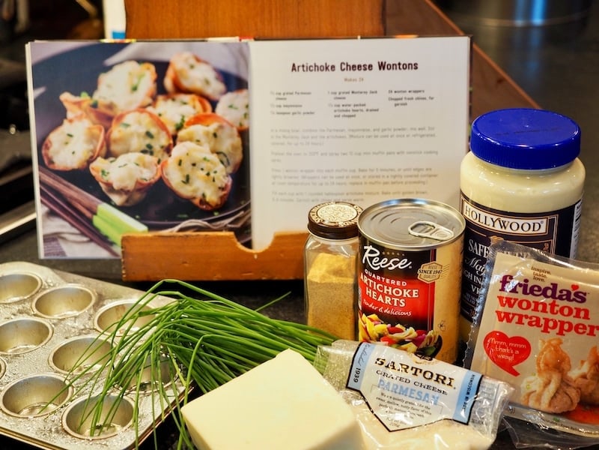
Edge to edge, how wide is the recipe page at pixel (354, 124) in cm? 20.6
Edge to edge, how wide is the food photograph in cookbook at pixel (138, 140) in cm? 20.0
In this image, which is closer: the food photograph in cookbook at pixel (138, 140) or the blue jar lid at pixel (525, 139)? blue jar lid
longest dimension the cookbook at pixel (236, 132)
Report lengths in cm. 39.6
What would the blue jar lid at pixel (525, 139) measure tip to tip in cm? 8.6
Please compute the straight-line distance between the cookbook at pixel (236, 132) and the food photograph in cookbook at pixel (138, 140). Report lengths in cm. 9.0
